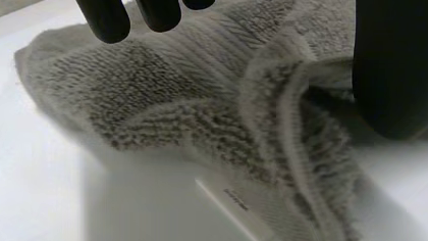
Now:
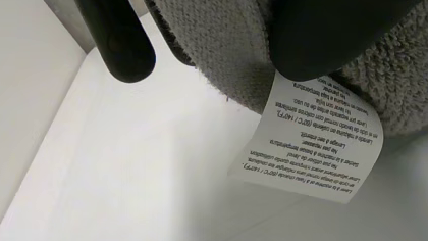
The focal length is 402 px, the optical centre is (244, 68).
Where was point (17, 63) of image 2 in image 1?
out of view
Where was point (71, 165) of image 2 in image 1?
out of view
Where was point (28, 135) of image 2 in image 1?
out of view
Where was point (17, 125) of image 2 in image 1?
out of view
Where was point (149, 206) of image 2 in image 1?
out of view
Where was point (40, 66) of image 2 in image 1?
out of view
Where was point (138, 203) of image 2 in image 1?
out of view
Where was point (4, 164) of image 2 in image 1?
out of view
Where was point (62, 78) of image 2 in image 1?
out of view
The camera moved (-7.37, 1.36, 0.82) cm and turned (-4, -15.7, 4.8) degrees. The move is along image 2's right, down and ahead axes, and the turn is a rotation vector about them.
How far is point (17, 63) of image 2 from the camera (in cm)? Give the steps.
In image 1: out of view, so can't triangulate
Estimated depth ≈ 47.5 cm
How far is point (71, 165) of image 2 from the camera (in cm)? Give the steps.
In image 1: out of view, so can't triangulate
Estimated depth ≈ 34.1 cm
